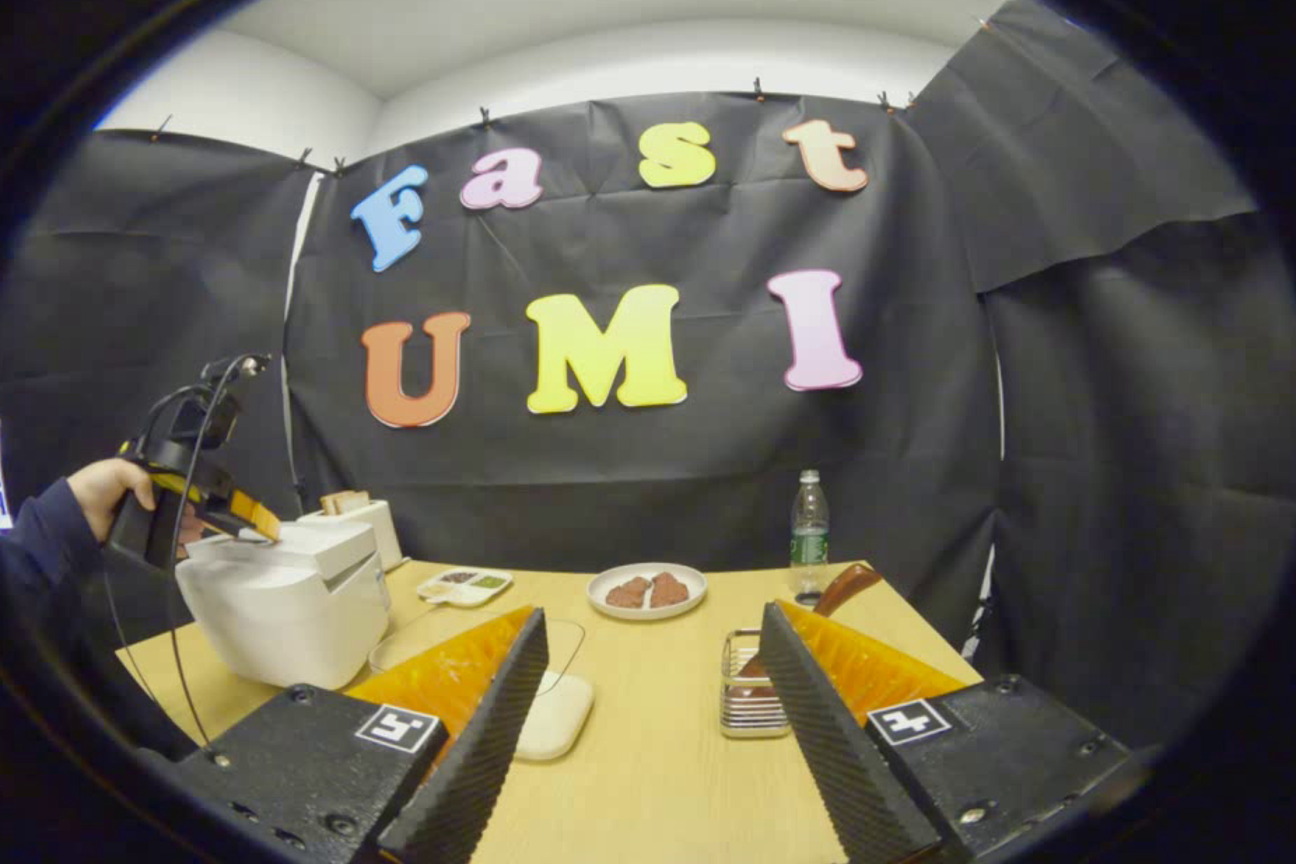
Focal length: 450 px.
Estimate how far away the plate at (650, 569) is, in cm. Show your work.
Real span ≈ 20.1 cm
Edge pixels: (588, 590), (706, 590)
Span in pixels = 706 − 588 = 118 px
Distance = focal length × real span ÷ span in pixels = 450 × 20.1 ÷ 118 = 76.7 cm
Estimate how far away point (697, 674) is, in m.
0.464
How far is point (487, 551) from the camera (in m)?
0.984
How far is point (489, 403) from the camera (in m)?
0.987
